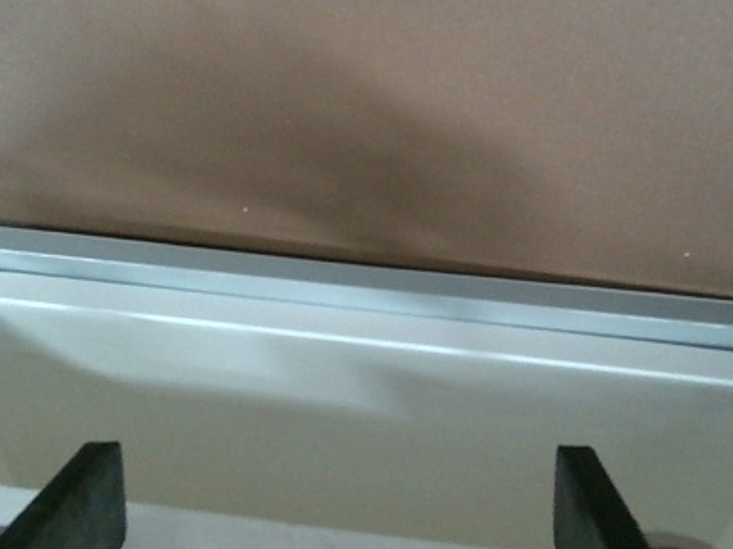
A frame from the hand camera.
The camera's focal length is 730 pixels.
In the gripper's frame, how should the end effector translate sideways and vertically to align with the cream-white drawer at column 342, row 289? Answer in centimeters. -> Go 0.2 cm to the left and 3.7 cm up.
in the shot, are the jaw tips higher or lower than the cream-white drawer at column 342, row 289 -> The jaw tips are lower in the shot.
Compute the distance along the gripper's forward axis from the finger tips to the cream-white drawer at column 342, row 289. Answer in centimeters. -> About 4.1 cm along the axis.
